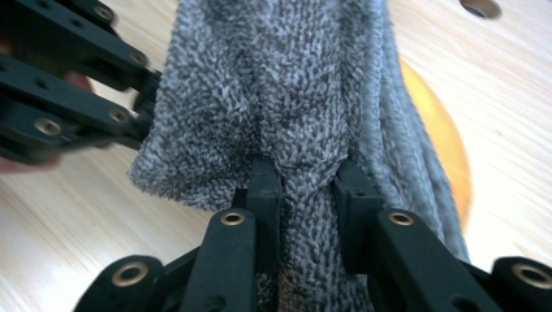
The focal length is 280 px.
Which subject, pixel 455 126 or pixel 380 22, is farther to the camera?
pixel 455 126

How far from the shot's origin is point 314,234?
0.270ft

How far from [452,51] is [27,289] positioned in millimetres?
378

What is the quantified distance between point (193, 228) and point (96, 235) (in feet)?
0.181

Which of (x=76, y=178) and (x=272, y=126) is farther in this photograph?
(x=76, y=178)

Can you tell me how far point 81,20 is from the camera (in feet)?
0.363

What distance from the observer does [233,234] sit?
0.065 meters

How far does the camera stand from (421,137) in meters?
0.121

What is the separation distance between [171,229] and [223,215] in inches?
4.55

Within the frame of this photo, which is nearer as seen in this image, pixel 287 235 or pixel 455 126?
pixel 287 235

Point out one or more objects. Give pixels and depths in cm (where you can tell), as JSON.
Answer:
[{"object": "orange dish", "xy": [438, 130]}, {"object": "cloth", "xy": [274, 83], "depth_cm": 9.0}]

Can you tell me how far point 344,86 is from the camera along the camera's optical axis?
3.85 inches

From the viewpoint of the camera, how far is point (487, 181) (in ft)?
0.703

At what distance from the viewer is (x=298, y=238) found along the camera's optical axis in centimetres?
8.3

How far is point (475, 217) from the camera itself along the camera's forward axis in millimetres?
199

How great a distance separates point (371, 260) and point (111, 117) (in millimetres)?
104

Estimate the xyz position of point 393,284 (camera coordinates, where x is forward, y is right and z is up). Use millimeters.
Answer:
(63, 26, -29)

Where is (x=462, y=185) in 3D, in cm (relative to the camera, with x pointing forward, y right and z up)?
(20.2, 13.4, -2.1)
